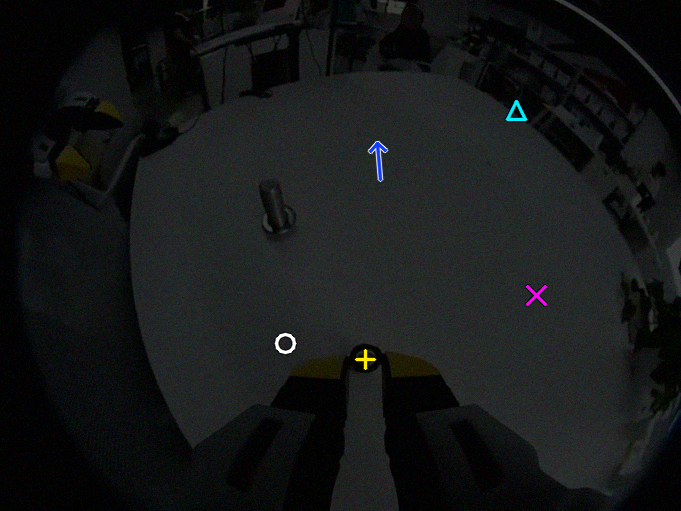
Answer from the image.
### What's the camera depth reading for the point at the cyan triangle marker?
112.2 in

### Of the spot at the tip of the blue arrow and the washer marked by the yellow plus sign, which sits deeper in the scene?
the spot at the tip of the blue arrow

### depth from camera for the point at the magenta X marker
8.9 in

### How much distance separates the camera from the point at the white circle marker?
6.9 in

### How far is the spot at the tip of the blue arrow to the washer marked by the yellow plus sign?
12.2 in

